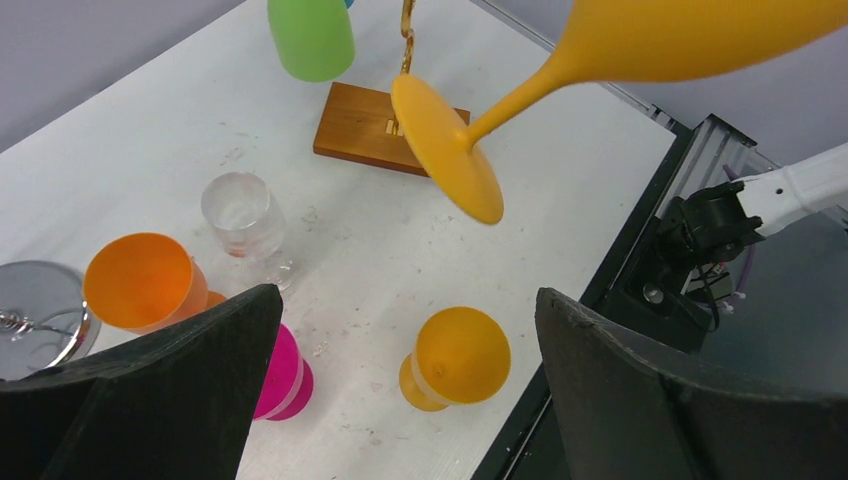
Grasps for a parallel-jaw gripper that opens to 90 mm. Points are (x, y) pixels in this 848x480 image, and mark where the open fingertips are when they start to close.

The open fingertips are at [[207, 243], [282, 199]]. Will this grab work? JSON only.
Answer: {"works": true}

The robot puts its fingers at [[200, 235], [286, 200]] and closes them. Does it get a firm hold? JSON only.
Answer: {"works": true}

